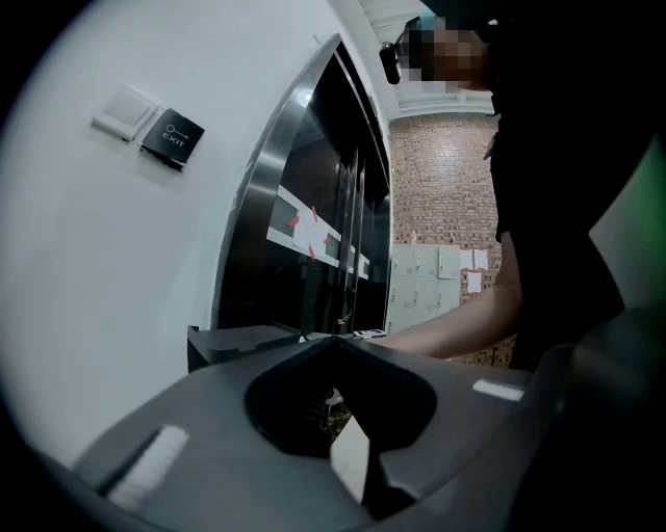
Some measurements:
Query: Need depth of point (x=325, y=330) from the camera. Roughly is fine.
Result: About 72cm
